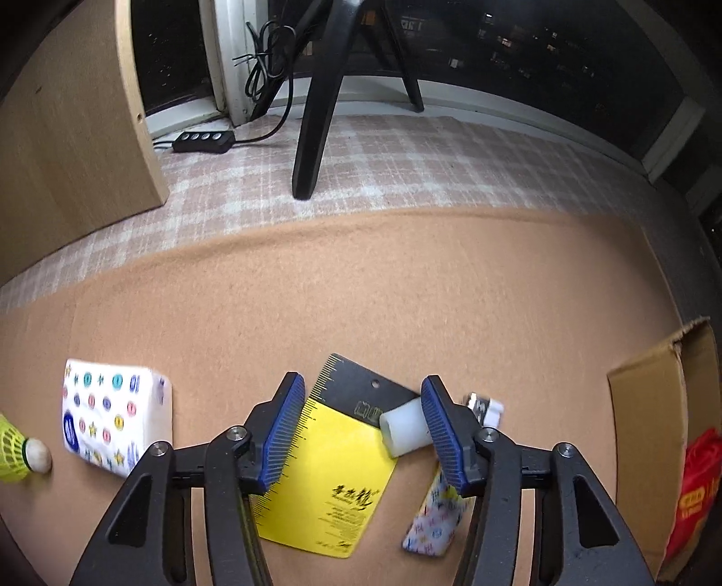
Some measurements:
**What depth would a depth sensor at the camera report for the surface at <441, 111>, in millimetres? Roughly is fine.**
262

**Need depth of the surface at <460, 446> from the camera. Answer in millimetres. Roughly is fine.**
79

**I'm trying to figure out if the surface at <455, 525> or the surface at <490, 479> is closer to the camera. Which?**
surface at <490, 479>

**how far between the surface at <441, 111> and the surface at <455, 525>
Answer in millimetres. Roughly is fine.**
385

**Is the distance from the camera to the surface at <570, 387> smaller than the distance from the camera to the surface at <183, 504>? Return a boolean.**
false

